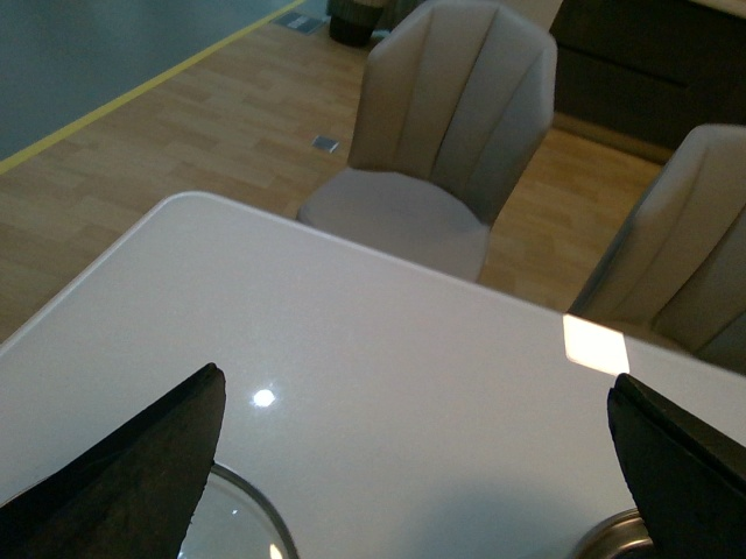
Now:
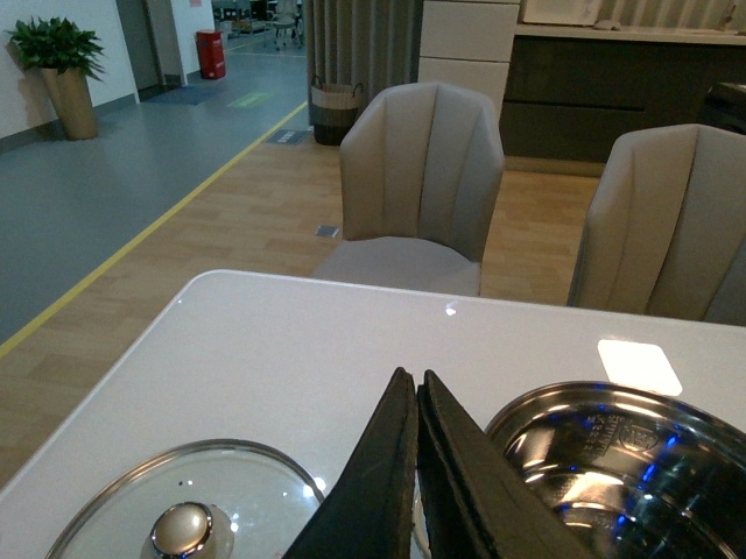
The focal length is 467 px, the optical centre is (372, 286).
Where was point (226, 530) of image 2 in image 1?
out of view
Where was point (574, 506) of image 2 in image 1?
out of view
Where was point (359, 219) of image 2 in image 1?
[369, 146]
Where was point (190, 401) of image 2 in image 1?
[144, 376]
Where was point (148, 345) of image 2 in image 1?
[100, 282]
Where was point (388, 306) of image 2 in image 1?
[404, 285]
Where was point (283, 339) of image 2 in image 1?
[273, 307]
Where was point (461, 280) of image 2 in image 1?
[468, 242]
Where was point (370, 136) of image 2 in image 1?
[405, 52]
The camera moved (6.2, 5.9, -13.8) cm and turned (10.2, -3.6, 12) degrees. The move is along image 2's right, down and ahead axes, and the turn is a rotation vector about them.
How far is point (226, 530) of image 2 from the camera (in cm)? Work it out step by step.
Match in image 1: out of view, so can't triangulate
Estimated depth: about 37.1 cm
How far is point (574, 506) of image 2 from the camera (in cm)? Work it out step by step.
Match in image 1: out of view, so can't triangulate
Estimated depth: about 38.2 cm
